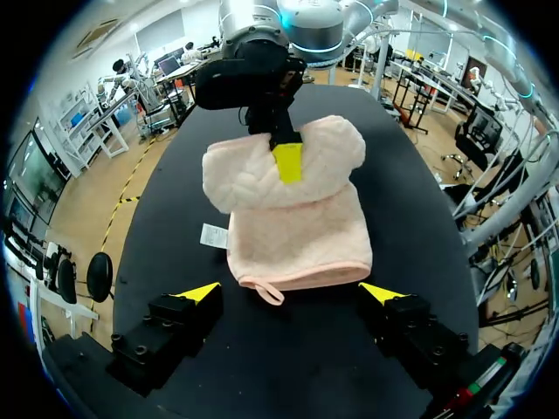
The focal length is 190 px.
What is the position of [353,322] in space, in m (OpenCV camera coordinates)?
(0.085, 0.136, 0.197)

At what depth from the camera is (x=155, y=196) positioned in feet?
1.03

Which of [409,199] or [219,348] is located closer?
[219,348]

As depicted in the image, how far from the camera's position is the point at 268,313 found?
20.8 cm

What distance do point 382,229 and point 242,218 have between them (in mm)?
209

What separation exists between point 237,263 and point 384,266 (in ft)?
0.66

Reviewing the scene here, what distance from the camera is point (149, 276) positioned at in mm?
229

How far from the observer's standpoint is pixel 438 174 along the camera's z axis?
49.88 inches

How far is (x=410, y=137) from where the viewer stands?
5.090 ft

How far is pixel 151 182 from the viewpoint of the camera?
34.0cm

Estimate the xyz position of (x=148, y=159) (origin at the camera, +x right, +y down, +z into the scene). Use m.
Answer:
(-1.498, -0.615, 1.522)

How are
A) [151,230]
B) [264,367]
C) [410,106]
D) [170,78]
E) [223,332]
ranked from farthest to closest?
[410,106]
[170,78]
[151,230]
[223,332]
[264,367]

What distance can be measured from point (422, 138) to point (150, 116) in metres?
3.28

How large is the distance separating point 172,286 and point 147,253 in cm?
8.6

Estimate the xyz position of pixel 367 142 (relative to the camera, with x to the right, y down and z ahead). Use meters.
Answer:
(0.187, -0.170, 0.377)

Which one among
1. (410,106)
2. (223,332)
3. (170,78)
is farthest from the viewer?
(410,106)

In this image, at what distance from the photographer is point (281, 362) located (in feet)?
0.57

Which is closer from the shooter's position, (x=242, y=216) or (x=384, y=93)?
(x=242, y=216)

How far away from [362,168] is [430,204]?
6.26 inches

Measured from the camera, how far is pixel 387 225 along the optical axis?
266mm

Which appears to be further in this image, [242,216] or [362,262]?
[242,216]

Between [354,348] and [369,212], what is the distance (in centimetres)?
20.6

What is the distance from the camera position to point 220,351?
0.18m
